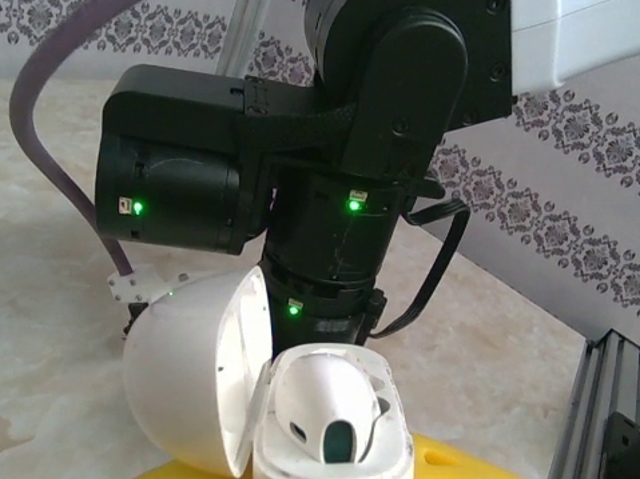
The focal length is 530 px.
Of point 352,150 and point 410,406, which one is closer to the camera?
point 352,150

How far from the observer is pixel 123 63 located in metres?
0.765

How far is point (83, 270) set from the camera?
40.6 cm

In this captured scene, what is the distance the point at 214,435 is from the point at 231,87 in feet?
0.574

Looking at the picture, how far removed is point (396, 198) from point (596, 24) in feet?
0.305

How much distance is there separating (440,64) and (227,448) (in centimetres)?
14.1

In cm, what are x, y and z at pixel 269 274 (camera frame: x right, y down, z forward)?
(-2.3, 1.6, 24.5)

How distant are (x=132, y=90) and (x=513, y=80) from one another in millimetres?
135

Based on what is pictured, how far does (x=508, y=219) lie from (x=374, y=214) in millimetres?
588

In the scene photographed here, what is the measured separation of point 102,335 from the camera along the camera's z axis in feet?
1.176

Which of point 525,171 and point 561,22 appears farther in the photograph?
point 525,171

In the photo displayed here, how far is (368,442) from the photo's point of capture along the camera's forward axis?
6.3 cm

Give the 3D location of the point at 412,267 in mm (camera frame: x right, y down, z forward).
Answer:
(111, 34, 630)

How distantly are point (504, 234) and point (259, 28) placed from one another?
521mm

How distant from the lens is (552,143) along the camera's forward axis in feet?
2.292

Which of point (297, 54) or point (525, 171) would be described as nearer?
point (525, 171)

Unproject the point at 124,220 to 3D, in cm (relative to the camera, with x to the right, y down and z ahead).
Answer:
(-7.5, -0.7, 20.3)

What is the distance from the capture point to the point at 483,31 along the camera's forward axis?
176 millimetres

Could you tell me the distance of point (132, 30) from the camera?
74.9 cm

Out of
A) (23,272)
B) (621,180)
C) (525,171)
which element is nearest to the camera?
(23,272)

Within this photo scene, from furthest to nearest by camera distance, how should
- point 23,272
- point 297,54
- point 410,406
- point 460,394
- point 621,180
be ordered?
1. point 297,54
2. point 621,180
3. point 460,394
4. point 410,406
5. point 23,272

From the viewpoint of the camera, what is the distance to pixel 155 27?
77.6cm

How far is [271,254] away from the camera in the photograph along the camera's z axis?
0.793ft
